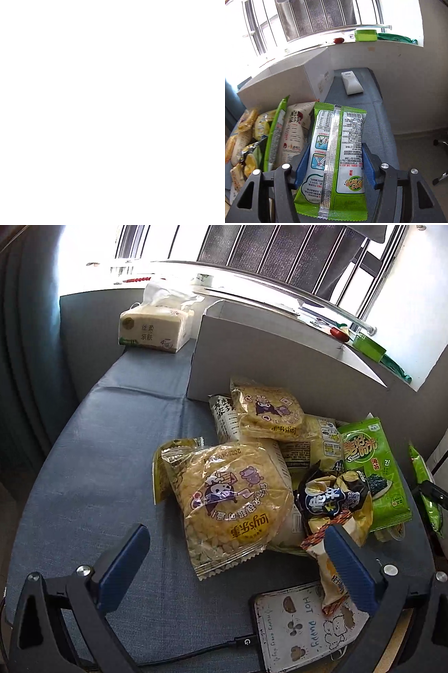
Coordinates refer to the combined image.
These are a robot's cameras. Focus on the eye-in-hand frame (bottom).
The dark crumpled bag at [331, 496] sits 16.6 centimetres from the camera.
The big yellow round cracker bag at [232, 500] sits 13.3 centimetres from the camera.
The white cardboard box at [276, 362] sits 23.8 centimetres from the camera.
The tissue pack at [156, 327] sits 33.9 centimetres from the camera.
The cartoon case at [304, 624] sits 11.5 centimetres from the camera.
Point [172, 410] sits 26.2 centimetres from the camera.
